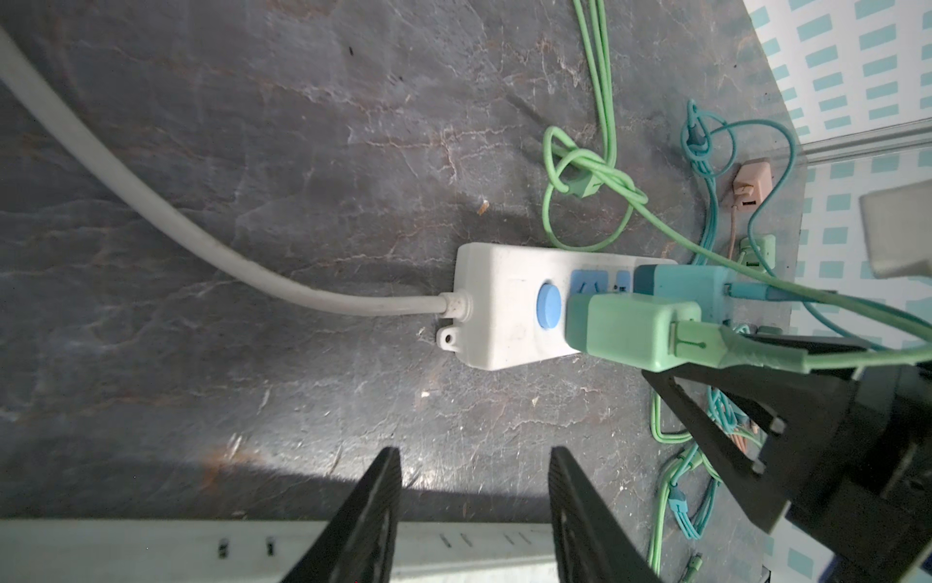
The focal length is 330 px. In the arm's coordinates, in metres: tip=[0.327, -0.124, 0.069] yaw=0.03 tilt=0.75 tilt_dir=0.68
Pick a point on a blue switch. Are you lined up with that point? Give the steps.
Blue switch: pixel (549, 306)
Going straight down, the gripper lands at: (387, 402)
Offset right in the image ~ 0.065 m
Offset up in the image ~ 0.038 m
Image right, in the arm's axes = (cos(yaw), sin(yaw)) = (cos(0.03), sin(0.03)) = (1.000, 0.030)
Image up, in the arm's axes = (-sin(yaw), cos(yaw)) = (-0.030, 1.000)
Move = offset right * image right + offset up * image up = 0.065 * (1.000, 0.030) + 0.038 * (-0.030, 1.000) = (0.064, 0.040) m
New position = tip + move = (0.327, -0.124) + (0.064, 0.040) = (0.391, -0.084) m
Distance to move = sqrt(0.064**2 + 0.040**2) = 0.075 m
Lined up (within 0.02 m)? 0.075 >= 0.02, so no
